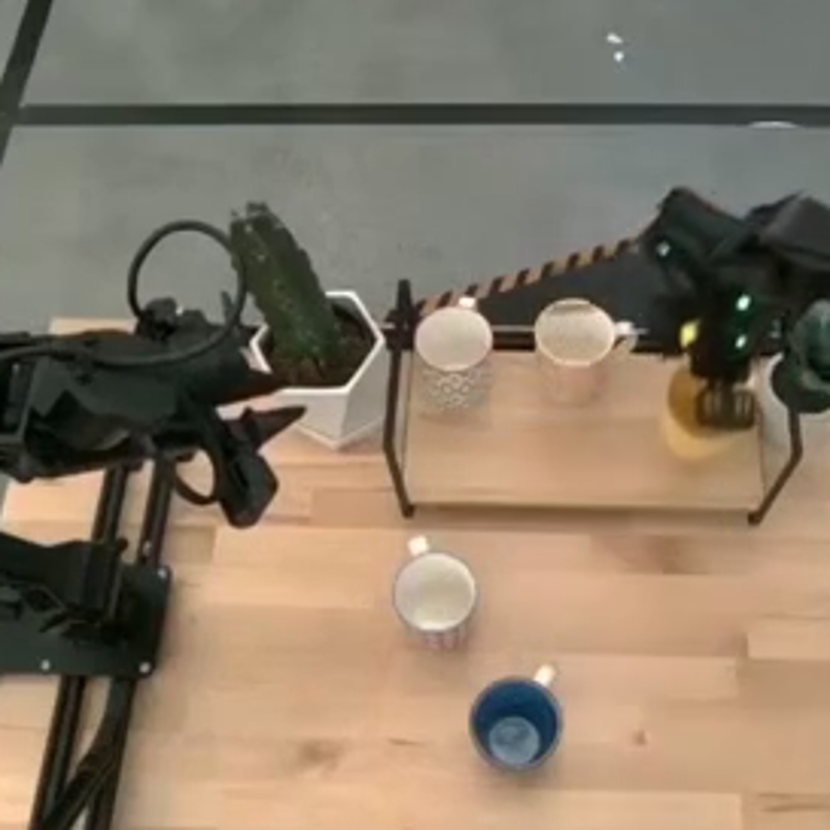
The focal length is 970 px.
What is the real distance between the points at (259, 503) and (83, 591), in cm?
32.7
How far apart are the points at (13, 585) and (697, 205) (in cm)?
69.8
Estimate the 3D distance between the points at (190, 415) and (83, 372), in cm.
10.8
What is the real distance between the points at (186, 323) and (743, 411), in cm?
50.3
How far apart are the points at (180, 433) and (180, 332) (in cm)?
7.2
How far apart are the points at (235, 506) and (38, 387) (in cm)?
15.4
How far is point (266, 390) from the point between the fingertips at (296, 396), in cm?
2.4
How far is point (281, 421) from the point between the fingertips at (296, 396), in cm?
4.1
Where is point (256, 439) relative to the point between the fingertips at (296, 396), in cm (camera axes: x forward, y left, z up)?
-7.4, 1.2, -3.9
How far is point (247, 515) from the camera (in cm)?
68.9
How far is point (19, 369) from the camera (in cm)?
59.9
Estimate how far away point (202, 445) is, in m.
0.705
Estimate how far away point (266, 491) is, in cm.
67.7
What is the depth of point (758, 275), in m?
0.770
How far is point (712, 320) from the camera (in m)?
0.881
